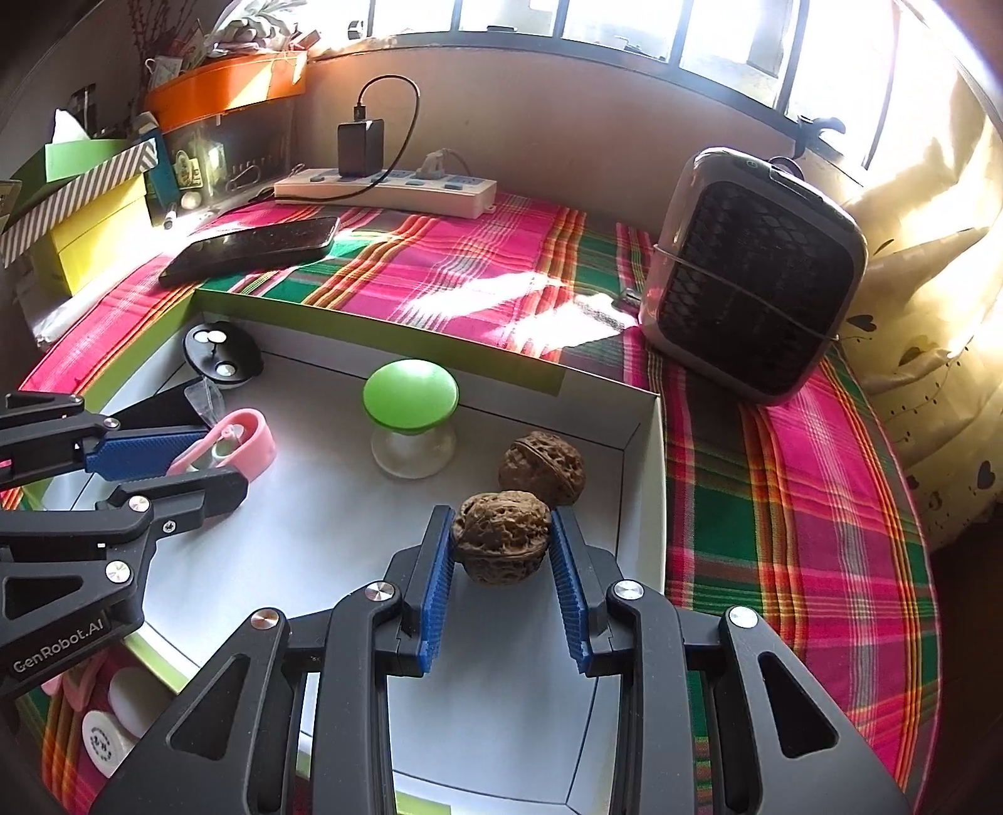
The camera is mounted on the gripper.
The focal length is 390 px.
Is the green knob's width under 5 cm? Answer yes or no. Yes
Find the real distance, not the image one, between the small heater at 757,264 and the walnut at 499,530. 17.7 cm
